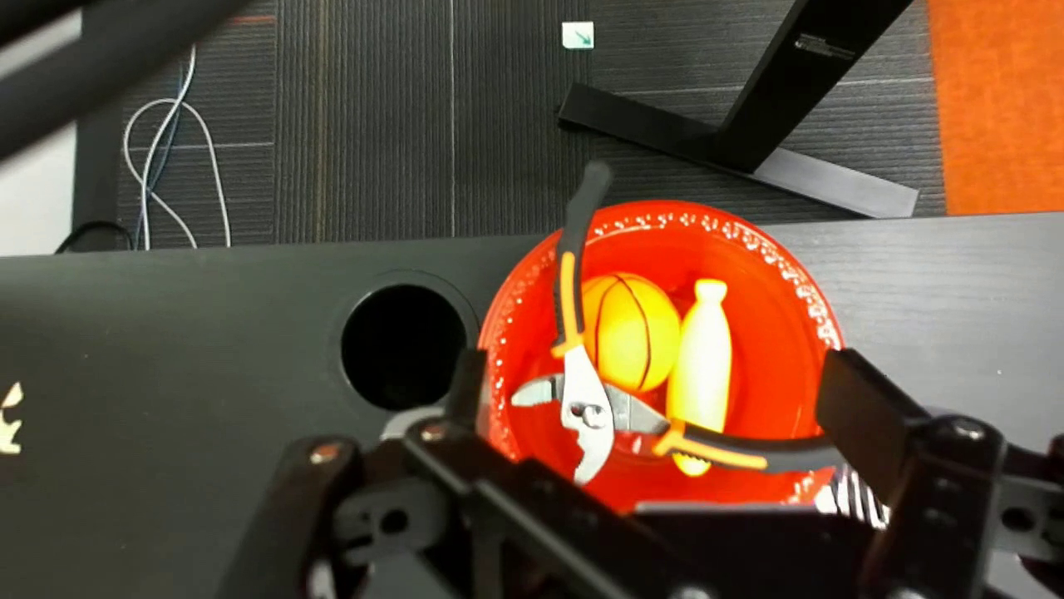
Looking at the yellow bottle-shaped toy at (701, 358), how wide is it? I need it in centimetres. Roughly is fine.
3 centimetres
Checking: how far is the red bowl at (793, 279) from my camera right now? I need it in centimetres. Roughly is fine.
Looks like 29 centimetres.
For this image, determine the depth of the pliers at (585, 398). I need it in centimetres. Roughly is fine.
Its depth is about 28 centimetres.
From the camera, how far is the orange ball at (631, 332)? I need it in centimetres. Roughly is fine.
Approximately 28 centimetres.
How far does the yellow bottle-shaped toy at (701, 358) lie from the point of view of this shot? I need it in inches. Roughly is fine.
Around 11 inches.
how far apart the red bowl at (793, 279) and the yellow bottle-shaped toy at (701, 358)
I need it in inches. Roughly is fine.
Somewhere around 2 inches.
